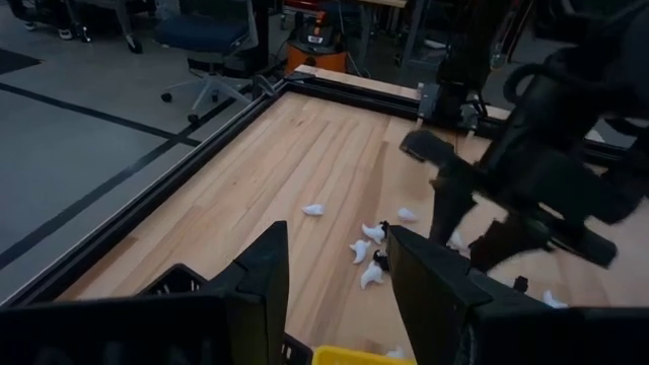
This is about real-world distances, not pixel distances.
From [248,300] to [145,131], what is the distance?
2503 mm

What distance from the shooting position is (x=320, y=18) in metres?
2.584

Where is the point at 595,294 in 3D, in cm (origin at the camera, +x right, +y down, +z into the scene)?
(32.9, 13.3, 39.7)

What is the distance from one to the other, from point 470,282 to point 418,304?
0.058 ft

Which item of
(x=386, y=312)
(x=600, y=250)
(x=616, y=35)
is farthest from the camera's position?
(x=386, y=312)

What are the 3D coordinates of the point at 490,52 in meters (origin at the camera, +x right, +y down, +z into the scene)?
(0.287, -0.234, 0.573)

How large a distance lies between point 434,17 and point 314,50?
58.39 inches

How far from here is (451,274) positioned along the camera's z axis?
73 millimetres

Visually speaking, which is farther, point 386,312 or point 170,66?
point 170,66

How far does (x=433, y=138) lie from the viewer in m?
0.251

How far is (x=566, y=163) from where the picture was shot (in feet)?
0.658

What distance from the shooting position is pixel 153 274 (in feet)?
1.159

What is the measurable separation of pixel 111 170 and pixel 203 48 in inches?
37.24

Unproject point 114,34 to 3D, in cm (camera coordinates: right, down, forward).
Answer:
(-241.7, -171.3, 369.8)

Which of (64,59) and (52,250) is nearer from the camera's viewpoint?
(52,250)

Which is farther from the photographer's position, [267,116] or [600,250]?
[267,116]

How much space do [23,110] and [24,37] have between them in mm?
1772

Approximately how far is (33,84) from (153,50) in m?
1.184

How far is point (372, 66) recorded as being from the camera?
319.0 centimetres

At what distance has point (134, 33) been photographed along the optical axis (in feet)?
11.404

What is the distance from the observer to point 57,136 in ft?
6.780

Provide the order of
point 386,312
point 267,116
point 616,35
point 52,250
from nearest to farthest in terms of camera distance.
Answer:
point 616,35, point 386,312, point 267,116, point 52,250

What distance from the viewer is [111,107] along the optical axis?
2.412 m
